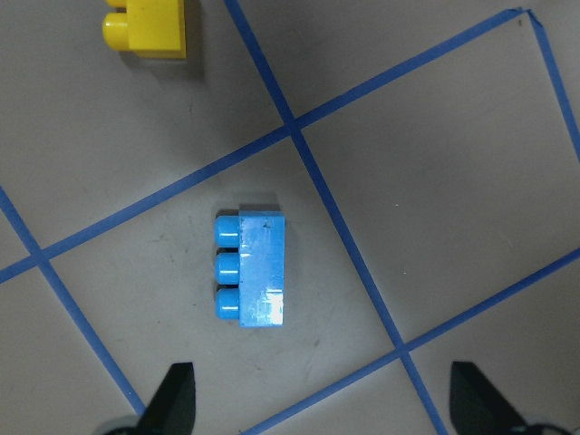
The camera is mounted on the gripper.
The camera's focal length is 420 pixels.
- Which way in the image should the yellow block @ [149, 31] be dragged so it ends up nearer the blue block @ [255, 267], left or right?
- right
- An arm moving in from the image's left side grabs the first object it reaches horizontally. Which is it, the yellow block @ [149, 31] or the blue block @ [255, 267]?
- the yellow block
